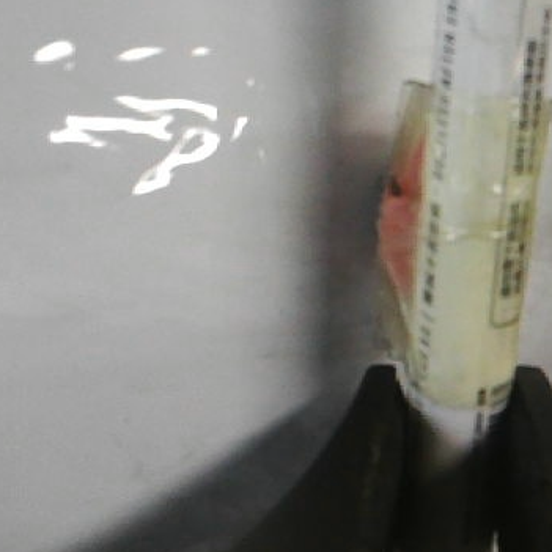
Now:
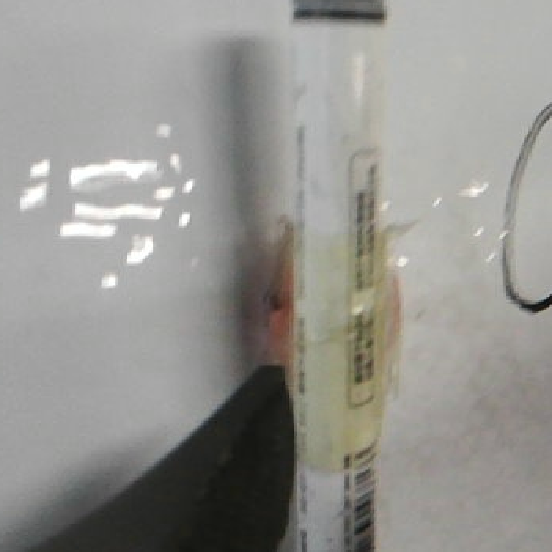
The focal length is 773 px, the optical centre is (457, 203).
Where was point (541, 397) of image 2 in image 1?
out of view
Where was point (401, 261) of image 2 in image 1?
hidden
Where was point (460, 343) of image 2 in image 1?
out of view
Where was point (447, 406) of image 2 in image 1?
[547, 350]
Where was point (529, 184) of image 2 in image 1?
out of view
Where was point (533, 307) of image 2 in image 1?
out of view
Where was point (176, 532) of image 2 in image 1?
on the gripper
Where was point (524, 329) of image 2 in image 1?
out of view
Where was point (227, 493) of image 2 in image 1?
on the gripper
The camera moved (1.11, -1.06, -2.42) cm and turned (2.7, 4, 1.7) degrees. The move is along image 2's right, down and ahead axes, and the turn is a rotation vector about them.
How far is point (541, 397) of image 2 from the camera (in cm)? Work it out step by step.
Same point in image 1: out of view, so can't triangulate
Depth by eye: about 21.1 cm
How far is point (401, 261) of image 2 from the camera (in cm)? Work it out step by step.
Same point in image 1: hidden, so can't triangulate
Depth by eye: about 17.3 cm
